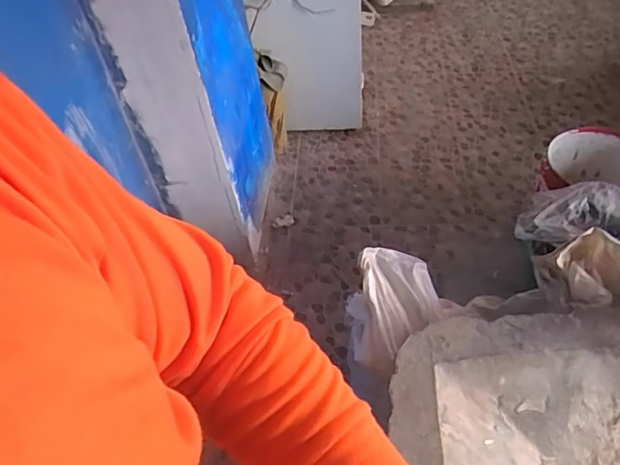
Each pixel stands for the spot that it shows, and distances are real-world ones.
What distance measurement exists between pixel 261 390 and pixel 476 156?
1811 millimetres

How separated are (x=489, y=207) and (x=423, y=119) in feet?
1.672

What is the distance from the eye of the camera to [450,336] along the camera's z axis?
99.1cm

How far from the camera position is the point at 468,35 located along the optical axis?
7.933ft

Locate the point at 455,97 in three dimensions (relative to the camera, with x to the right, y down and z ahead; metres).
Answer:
(0.627, -0.583, 2.221)

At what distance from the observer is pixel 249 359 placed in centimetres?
33.3

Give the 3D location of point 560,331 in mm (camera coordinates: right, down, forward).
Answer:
(469, 185, 952)

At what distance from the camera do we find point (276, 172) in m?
1.964

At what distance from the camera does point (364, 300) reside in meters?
1.141

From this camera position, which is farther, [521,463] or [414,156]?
[414,156]

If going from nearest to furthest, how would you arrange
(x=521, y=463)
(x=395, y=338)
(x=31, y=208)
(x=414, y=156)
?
(x=31, y=208)
(x=521, y=463)
(x=395, y=338)
(x=414, y=156)

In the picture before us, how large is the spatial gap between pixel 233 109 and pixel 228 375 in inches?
49.07

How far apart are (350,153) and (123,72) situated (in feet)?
3.319

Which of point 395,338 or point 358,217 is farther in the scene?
point 358,217

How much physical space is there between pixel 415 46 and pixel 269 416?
235.2 centimetres

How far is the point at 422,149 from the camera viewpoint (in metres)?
2.015

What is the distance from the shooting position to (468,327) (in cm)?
99.4

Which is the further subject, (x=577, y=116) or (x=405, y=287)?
(x=577, y=116)

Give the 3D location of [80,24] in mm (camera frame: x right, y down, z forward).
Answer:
(-468, -426, 1100)

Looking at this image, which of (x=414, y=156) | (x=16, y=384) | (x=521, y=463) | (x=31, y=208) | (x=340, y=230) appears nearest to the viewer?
(x=16, y=384)

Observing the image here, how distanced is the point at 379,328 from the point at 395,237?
66.7 cm

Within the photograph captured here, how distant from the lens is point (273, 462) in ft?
1.089

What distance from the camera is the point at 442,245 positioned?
1.686m
